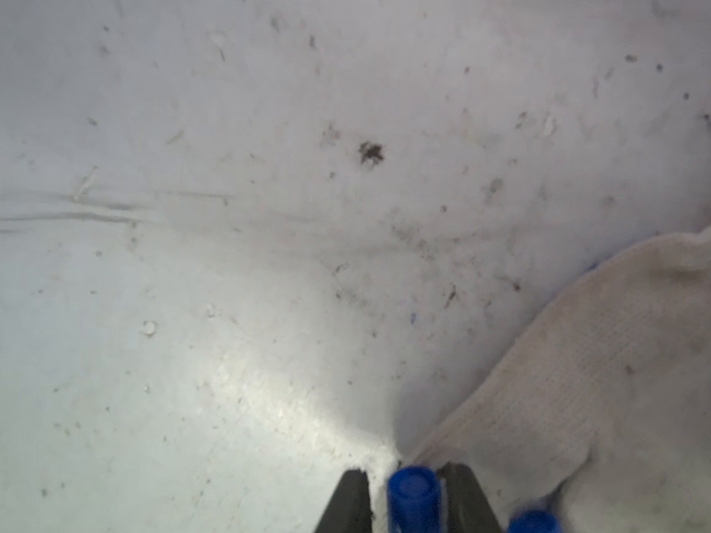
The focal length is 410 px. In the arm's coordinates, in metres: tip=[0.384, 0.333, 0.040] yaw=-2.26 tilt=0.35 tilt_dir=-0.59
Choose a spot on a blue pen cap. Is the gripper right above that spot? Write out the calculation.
Blue pen cap: at (413, 532)
Spot straight below the gripper: (398, 488)
Gap right in the image ≈ 0.004 m
Gap up in the image ≈ -0.007 m
Image right, in the arm's axes = (cos(yaw), sin(yaw)) = (cos(-2.26), sin(-2.26)) = (-0.636, -0.772)
Image up, in the arm's axes = (-sin(yaw), cos(yaw)) = (0.772, -0.636)
Move = gap right × image right + gap up × image up = 0.004 × (-0.636, -0.772) + (-0.007) × (0.772, -0.636) = (-0.008, 0.001) m
Target = tip + move = (0.384, 0.333) + (-0.008, 0.001) = (0.376, 0.334) m
Distance to move = √((-0.008)² + 0.001²) = 0.008 m
Lined up (within 0.02 m)? 0.008 < 0.02, so yes
